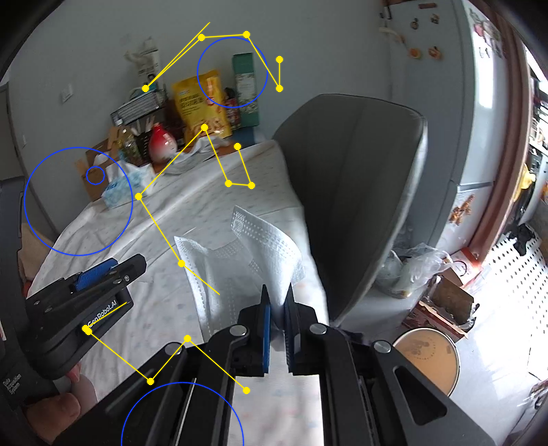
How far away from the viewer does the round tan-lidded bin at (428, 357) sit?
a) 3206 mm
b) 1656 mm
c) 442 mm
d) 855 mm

c)

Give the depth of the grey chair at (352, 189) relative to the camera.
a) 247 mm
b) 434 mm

b)

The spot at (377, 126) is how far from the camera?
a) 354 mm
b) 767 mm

a)

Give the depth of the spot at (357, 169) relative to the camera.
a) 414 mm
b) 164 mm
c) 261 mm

a)

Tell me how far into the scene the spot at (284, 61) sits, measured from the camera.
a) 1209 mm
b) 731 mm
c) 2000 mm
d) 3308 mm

b)

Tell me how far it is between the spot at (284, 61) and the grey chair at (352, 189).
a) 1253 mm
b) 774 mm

b)

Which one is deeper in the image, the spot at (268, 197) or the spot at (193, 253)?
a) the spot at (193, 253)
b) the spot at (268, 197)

b)

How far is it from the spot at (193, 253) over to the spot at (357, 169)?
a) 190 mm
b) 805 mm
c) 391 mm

c)

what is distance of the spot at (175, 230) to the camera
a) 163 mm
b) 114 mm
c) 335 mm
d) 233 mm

c)

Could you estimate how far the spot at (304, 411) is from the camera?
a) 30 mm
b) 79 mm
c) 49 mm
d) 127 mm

d)

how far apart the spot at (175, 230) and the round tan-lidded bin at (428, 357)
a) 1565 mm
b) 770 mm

b)

